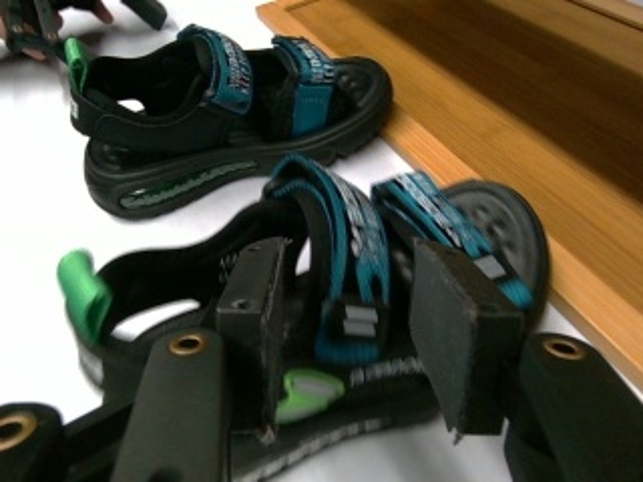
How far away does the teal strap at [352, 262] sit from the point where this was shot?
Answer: 12.7 cm, roughly.
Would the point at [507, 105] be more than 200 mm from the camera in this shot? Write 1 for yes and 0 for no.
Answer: 1
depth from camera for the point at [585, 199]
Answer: The depth is 22.7 cm.
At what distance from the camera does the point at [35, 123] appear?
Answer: Looks like 33.7 cm.
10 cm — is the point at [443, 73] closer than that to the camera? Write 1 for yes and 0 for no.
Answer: 0
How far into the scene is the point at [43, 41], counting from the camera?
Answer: Close to 32.9 cm.
